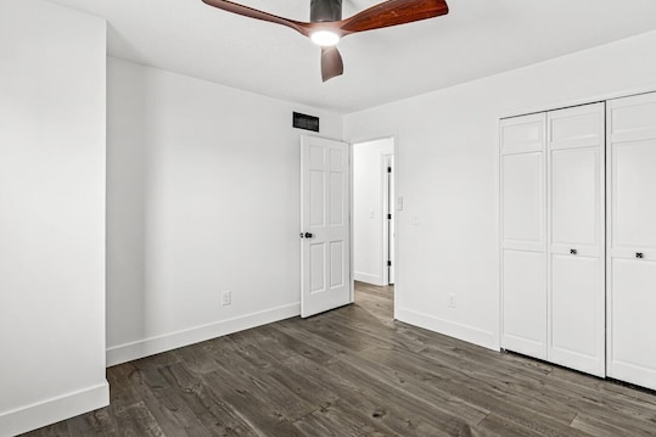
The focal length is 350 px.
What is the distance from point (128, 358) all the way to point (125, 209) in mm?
1283

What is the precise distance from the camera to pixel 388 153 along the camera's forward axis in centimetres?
555

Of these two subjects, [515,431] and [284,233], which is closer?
[515,431]

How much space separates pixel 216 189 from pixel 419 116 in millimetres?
2325

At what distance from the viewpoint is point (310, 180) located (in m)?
4.24

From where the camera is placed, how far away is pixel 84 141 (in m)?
2.36

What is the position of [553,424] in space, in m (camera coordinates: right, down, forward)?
(1.40, 1.27, 2.11)

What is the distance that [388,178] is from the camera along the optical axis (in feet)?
18.5

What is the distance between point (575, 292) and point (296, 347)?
2476 mm

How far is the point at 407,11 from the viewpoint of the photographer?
64.3 inches

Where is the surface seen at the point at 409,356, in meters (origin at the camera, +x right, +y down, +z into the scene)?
(0.75, 1.24, 3.14)

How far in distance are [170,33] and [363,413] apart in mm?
2952

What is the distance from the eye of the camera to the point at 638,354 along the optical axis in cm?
244

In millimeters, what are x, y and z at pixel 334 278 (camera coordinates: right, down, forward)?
(92, 764, 4526)

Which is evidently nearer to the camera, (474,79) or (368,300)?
(474,79)

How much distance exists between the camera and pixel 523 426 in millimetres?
2098

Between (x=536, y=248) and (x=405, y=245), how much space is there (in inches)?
55.4

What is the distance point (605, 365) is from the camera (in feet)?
8.51

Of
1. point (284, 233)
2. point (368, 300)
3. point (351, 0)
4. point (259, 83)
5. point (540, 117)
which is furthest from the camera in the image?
point (368, 300)

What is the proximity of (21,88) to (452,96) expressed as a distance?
3404 millimetres

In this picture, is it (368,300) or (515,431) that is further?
(368,300)

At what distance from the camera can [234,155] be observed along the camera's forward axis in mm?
3743

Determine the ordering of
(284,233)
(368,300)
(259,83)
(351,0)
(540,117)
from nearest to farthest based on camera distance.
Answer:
1. (351,0)
2. (540,117)
3. (259,83)
4. (284,233)
5. (368,300)
